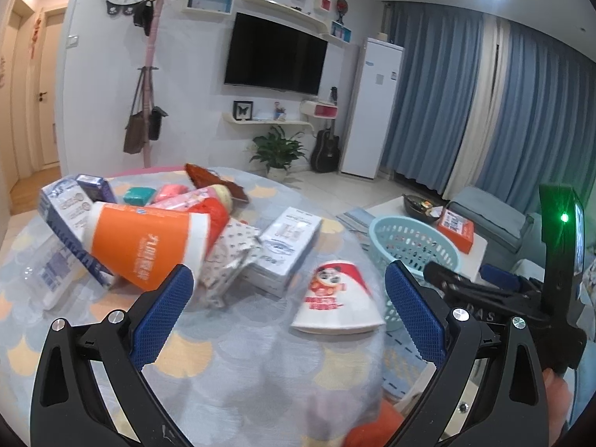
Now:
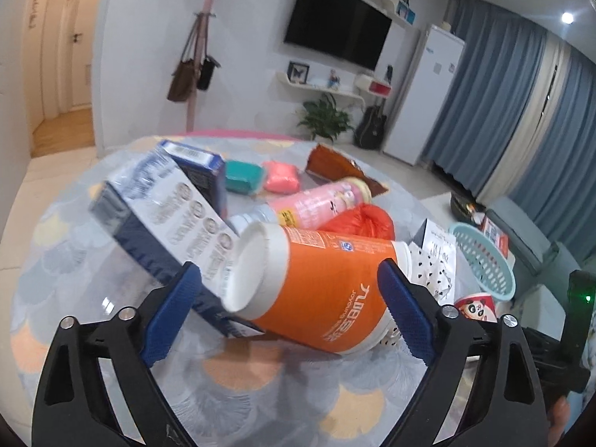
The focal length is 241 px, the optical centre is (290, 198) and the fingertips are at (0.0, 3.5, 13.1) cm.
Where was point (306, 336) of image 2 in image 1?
[126, 274]
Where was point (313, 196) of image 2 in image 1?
[172, 199]
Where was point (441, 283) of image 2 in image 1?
[244, 244]
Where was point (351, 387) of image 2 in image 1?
[183, 335]
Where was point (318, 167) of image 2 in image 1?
[200, 183]
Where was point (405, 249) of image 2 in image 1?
[204, 218]
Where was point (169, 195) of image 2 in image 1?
[70, 197]
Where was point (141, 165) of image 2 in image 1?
[58, 183]
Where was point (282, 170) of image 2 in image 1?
[168, 189]
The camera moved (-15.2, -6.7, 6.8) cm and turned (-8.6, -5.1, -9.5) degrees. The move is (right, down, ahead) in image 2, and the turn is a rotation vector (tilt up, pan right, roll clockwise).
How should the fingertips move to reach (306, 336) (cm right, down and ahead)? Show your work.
Match in image 1: (126, 274)
Lens distortion: too large to triangulate
Estimated depth ≈ 12.6 cm
Right of the camera ≈ 1.0 cm
Down from the camera ≈ 8.2 cm
From the fingertips = (right, down, depth) − fingertips = (1.0, 8.2, 12.6) − (0.0, 3.5, 13.1) = (1.0, 4.7, -0.5) cm
Between the fingers? no
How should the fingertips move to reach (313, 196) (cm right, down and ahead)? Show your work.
Match in image 1: (172, 199)
Lens distortion: too large to triangulate
Estimated depth ≈ 24.3 cm
Right of the camera = (x − centre x) × depth / focal length = (313 − 290) × 24.3 / 241 = 2.3 cm
Down from the camera = (y − centre y) × depth / focal length = (196 − 198) × 24.3 / 241 = -0.2 cm
From the fingertips = (right, down, depth) − fingertips = (2.3, -0.2, 24.3) − (0.0, 3.5, 13.1) = (2.3, -3.7, 11.2) cm
Between the fingers? no
